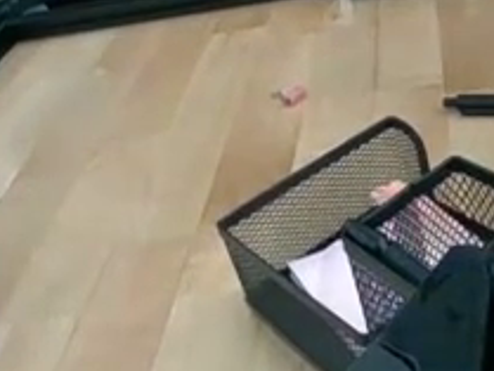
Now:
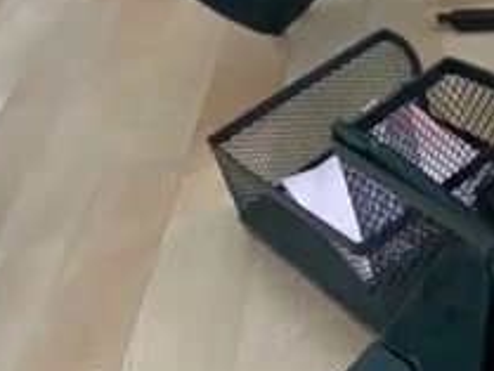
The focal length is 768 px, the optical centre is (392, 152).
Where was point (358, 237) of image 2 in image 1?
[363, 328]
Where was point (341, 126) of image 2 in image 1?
[350, 223]
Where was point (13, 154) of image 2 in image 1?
[23, 227]
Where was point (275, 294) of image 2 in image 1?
out of view
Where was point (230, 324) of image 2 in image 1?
out of view
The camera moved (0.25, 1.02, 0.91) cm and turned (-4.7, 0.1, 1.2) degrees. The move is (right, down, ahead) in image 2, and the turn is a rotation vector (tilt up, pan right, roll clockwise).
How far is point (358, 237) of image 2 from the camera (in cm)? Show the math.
In image 1: (363, 328)
Lens distortion: small
Corrected for the turn = (363, 328) rotated by (4.7, -0.1, -1.2) degrees = (365, 263)
Disparity in y = 263 - 237 = 26 px
Pixels from centre = 263 - 152 = 111 px
Depth = (focal length * move down - pixels from centre * move ahead) / disparity = (768 * 1.02 - 111 * 0.91) / 26 = (783.36 - 101.01) / 26 = 682.35 / 26 = 26.2 cm
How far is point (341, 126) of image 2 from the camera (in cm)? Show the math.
In image 1: (350, 223)
Lens distortion: small
Corrected for the turn = (350, 223) rotated by (4.7, -0.1, -1.2) degrees = (350, 161)
Disparity in y = 161 - 126 = 35 px
Pixels from centre = 161 - 152 = 9 px
Depth = (focal length * move down - pixels from centre * move ahead) / disparity = (768 * 1.02 - 9 * 0.91) / 35 = (783.36 - 8.19) / 35 = 775.17 / 35 = 22.1 cm
